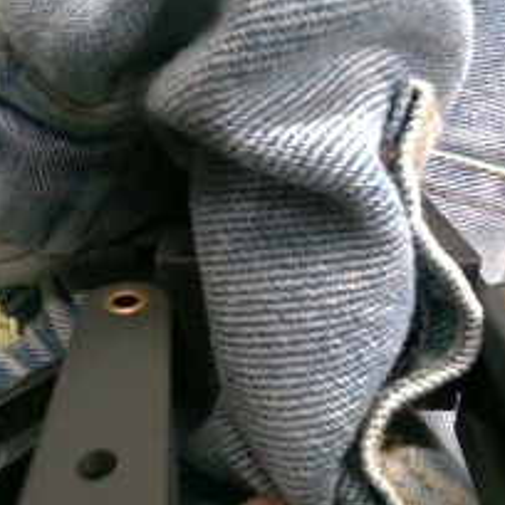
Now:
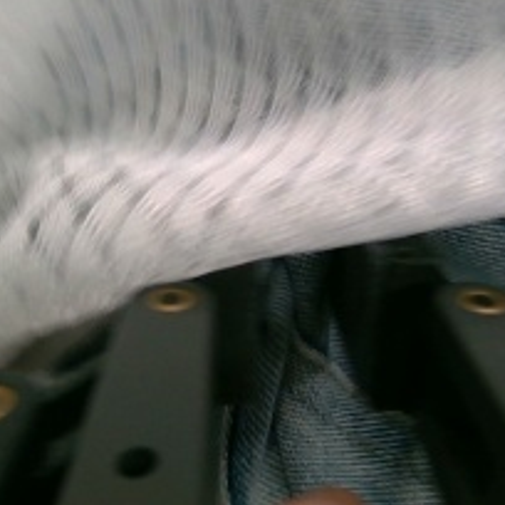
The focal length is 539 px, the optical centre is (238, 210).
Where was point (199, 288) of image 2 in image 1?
on the gripper
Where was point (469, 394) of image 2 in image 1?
on the gripper
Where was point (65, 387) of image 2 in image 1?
on the gripper
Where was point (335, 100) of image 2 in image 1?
out of view
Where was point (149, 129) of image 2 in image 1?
out of view
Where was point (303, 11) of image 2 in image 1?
out of view
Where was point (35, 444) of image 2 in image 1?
on the gripper
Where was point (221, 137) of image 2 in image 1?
out of view
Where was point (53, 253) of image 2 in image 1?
out of view
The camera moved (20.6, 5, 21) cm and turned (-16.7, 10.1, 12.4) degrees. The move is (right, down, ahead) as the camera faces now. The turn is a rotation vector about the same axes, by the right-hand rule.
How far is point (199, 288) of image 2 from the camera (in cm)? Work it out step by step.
Match in image 1: it moves with the camera, so can't triangulate
Depth: about 7.9 cm
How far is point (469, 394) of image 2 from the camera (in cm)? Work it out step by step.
Match in image 1: it moves with the camera, so can't triangulate
Depth: about 6.5 cm
